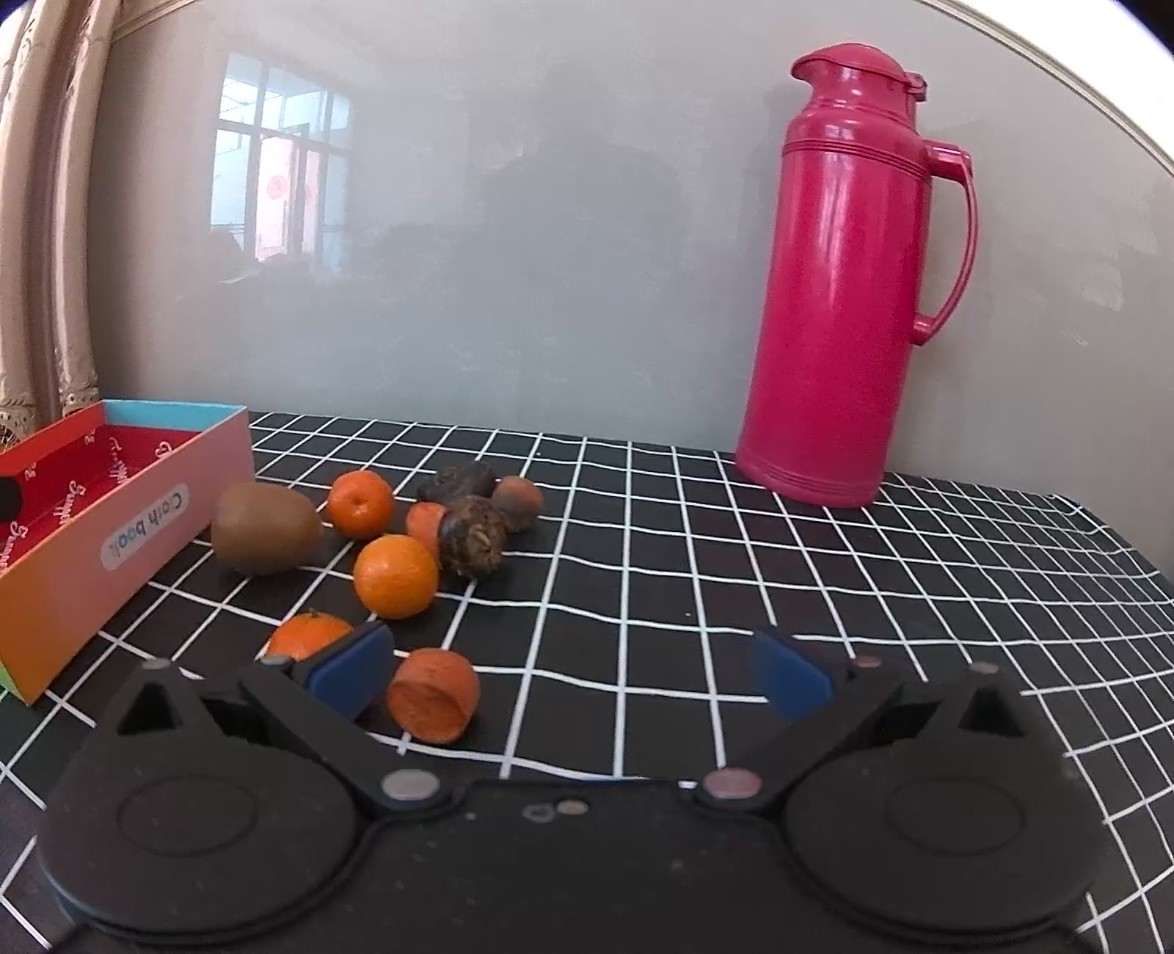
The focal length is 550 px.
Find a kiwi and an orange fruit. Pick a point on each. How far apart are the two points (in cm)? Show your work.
Kiwi: pixel (266, 528), depth: about 23.5 cm
Orange fruit: pixel (397, 574), depth: about 22.5 cm
Offset in the image plane: about 7.6 cm
Depth offset = 23.5 - 22.5 = 1.0 cm
Distance = sqrt(offset in the image plane^2 + depth offset^2) = sqrt(7.6^2 + 1.0^2) = 7.7 cm
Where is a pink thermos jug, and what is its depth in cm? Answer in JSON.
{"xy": [841, 323], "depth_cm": 35.0}
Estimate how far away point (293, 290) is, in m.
0.470
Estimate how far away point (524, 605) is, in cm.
25.7
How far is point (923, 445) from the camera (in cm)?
48.6
